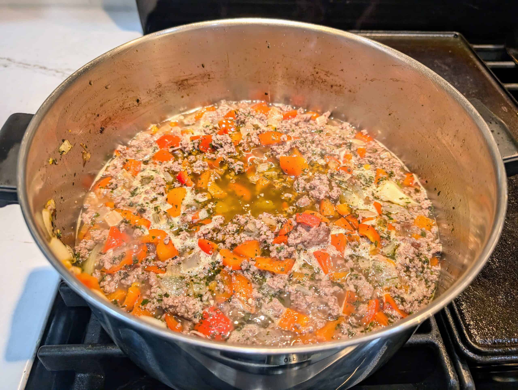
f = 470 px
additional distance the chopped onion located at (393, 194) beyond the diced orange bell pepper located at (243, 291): 6.1 cm
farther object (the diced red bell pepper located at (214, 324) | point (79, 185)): point (79, 185)
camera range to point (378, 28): 42.4 cm
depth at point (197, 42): 36.5 cm
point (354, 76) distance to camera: 37.4 cm
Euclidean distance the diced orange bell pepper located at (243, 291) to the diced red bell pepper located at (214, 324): 2.7 cm
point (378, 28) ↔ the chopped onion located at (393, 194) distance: 16.9 cm
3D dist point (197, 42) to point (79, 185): 14.1 cm
